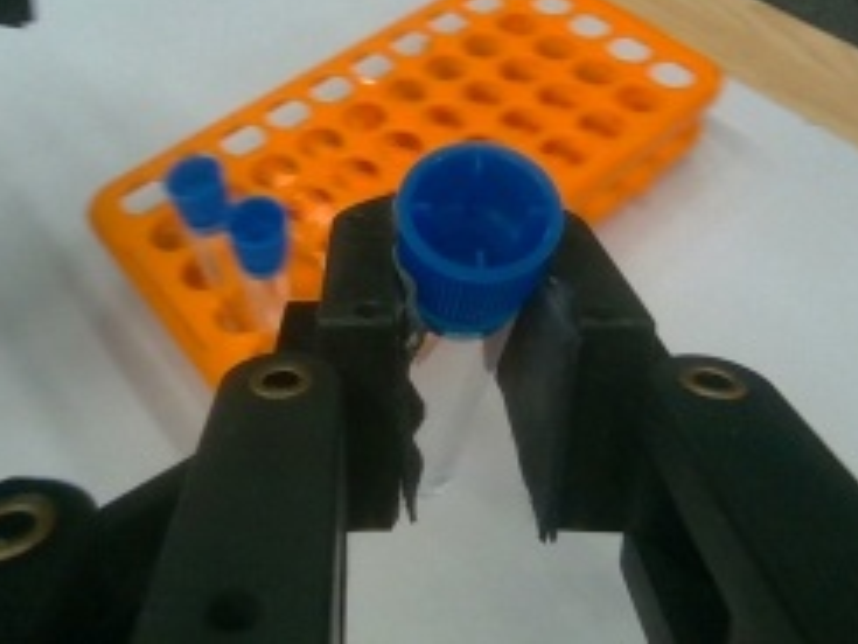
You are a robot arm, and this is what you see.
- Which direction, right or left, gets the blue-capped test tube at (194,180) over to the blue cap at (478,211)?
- Right
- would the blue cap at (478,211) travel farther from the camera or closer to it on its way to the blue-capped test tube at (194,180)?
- Farther
